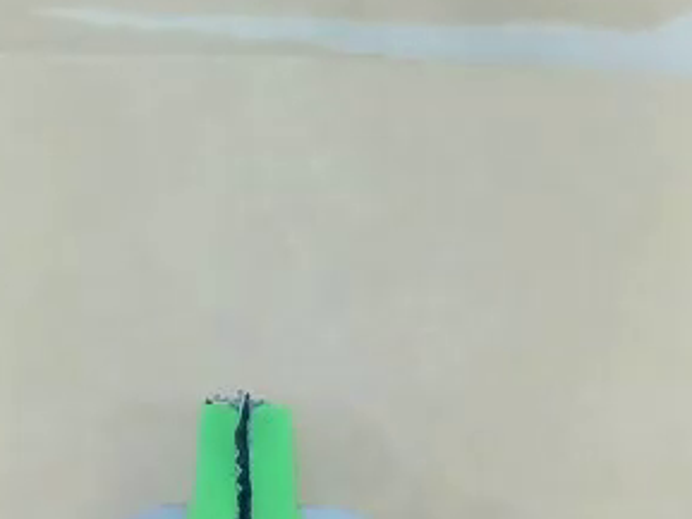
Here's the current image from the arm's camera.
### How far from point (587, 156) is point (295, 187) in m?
0.062 metres.

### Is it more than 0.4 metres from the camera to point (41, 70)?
No.

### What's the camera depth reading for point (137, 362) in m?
0.157 metres.

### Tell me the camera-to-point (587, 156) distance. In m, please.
0.180 metres.

